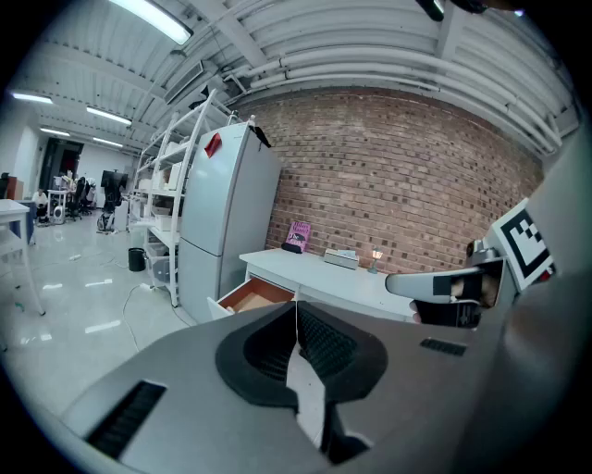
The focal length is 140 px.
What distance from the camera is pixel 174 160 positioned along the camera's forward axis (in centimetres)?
123.9

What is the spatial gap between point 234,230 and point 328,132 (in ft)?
3.900

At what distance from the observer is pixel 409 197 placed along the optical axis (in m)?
0.885

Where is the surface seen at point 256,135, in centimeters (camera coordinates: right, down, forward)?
(-25.1, -67.1, 81.2)

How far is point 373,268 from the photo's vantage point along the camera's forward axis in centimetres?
90.4

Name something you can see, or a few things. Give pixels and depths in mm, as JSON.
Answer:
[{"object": "drawer", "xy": [252, 294], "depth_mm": 773}]

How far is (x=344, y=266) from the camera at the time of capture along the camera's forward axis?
909mm

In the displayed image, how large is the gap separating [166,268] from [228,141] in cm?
116.0

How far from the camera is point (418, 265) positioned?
0.858 metres

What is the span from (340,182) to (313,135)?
56.4 cm

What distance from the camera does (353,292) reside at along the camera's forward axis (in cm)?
54.6

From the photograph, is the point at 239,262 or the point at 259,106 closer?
the point at 239,262

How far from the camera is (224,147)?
743mm

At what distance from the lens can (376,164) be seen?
3.181ft

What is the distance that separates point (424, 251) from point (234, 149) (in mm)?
1499

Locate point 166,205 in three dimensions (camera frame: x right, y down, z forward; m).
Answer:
(-1.973, -0.447, 1.689)

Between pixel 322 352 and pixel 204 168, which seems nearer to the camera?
pixel 322 352

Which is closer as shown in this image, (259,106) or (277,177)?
(277,177)
